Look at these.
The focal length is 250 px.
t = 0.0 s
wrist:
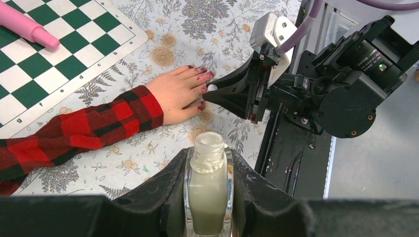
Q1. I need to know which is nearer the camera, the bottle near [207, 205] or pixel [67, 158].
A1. the bottle near [207, 205]

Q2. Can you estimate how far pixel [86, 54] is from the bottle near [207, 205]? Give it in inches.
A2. 17 inches

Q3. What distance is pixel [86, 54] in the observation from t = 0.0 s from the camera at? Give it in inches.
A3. 17 inches

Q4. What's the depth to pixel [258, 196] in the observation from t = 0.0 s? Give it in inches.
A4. 3 inches

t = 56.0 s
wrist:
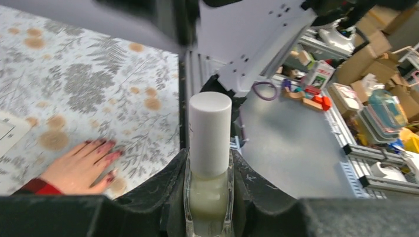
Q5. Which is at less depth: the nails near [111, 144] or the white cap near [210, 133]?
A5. the white cap

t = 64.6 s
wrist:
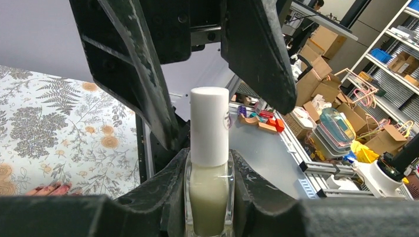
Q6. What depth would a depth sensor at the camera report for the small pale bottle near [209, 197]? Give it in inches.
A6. 4 inches

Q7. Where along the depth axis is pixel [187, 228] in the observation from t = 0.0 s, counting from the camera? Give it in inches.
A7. 4 inches

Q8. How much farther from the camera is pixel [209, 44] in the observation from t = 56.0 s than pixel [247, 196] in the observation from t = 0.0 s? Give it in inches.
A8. 28 inches

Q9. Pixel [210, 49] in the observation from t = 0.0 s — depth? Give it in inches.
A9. 21 inches

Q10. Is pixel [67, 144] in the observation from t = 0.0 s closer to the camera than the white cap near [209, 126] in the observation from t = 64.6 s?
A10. nope

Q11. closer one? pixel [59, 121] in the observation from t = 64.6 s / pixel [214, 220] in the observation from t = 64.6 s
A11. pixel [214, 220] in the observation from t = 64.6 s

